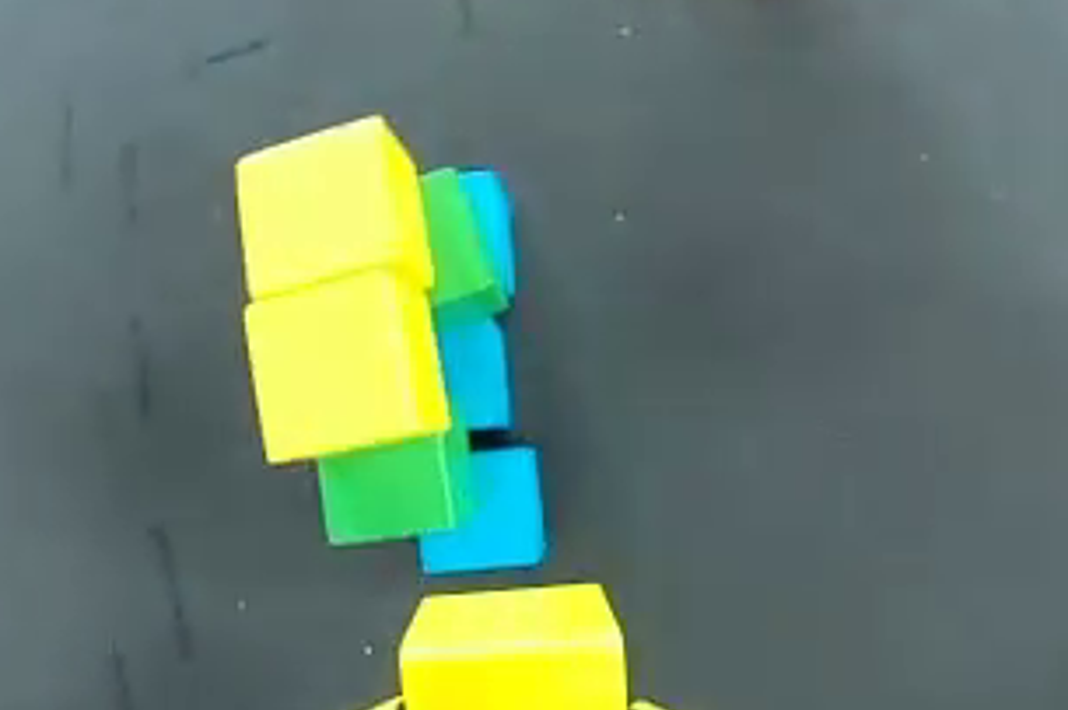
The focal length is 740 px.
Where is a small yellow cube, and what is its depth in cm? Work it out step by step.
Position in the image: (341, 355)
Edges: (328, 286), (360, 447)
Size in the image = √((360 − 328)² + (447 − 286)²) = 164 px
True size ≈ 3.0 cm
Distance = focal length × true size ÷ size in the image = 740 × 3.0 ÷ 164 = 13.5 cm
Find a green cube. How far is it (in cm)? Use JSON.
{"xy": [404, 487], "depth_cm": 15.9}
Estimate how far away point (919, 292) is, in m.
0.204
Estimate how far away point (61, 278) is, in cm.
23.3
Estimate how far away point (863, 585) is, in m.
0.204
